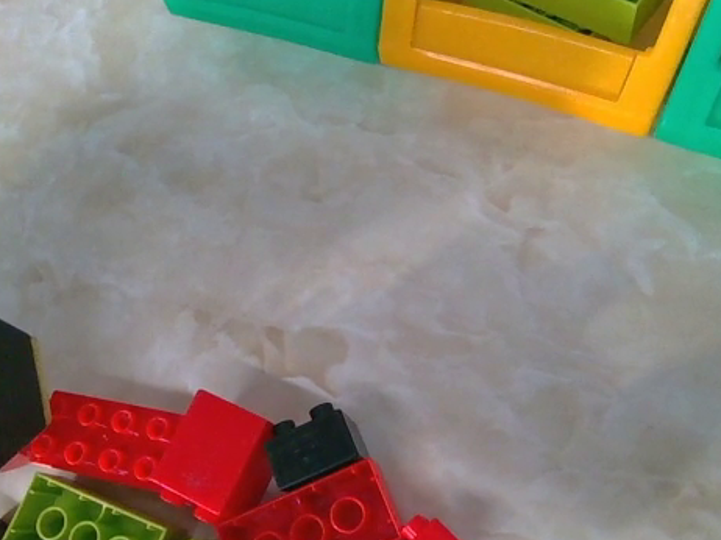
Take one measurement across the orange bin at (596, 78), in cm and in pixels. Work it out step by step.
Real size ≈ 12.1 cm
Opposite edges: (381, 55), (682, 55)
Size in the image = 682 − 381 = 301 px
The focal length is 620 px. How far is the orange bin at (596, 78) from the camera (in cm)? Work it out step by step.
Distance from the camera = focal length × real size ÷ size in the image = 620 × 12.1 ÷ 301 = 24.9 cm
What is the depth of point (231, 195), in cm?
29.8
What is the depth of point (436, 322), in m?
0.261
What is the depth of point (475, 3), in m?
0.280
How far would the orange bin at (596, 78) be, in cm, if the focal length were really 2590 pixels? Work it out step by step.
Distance from the camera = focal length × real size ÷ size in the image = 2590 × 12.1 ÷ 301 = 104.1 cm
